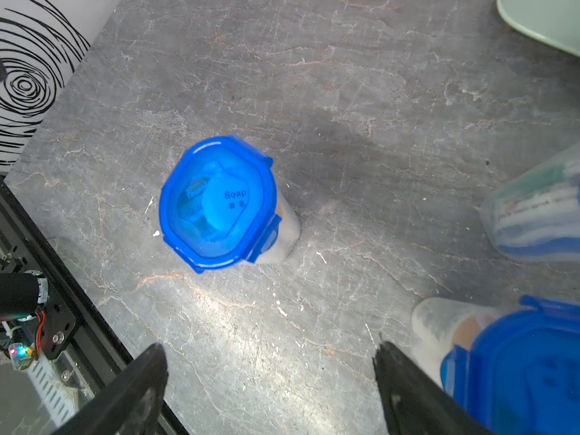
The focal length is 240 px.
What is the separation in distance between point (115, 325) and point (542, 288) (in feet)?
1.590

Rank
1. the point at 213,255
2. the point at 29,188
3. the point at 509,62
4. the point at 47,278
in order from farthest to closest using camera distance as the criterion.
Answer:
the point at 29,188, the point at 47,278, the point at 509,62, the point at 213,255

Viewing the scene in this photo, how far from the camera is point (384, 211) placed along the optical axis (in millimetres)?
277

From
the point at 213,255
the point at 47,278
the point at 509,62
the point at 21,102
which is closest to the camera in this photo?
the point at 213,255

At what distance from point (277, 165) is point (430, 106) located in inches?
7.27

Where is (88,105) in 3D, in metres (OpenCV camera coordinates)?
(-0.364, -0.189, 0.412)

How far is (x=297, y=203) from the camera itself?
299 millimetres

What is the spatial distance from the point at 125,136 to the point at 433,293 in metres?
0.472

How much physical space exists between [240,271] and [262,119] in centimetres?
19.1

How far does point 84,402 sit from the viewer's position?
0.306 metres

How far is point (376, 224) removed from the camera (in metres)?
0.276

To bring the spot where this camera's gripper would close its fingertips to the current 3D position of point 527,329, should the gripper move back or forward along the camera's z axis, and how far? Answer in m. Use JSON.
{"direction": "forward", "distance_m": 0.021}

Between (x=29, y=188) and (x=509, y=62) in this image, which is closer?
(x=509, y=62)

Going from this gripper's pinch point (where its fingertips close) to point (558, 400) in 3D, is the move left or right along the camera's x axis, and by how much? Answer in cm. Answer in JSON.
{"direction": "right", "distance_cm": 11.6}

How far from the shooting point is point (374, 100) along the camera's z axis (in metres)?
0.302

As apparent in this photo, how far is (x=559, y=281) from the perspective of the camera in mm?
236

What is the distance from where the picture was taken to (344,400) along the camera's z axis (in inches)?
9.90

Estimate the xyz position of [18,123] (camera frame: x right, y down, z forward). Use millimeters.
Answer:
(-561, -182, 458)

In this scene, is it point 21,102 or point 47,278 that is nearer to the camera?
point 47,278

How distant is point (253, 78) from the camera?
13.60 inches

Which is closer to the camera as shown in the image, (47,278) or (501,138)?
(501,138)

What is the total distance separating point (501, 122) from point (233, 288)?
339mm

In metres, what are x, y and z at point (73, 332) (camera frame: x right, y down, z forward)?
(-0.312, 0.155, 0.327)

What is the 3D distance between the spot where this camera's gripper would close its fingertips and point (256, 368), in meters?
0.212

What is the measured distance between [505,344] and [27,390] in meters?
0.558

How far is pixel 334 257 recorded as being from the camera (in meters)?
0.279

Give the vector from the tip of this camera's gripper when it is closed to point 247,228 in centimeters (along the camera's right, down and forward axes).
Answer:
(-2.1, -4.4, 5.6)
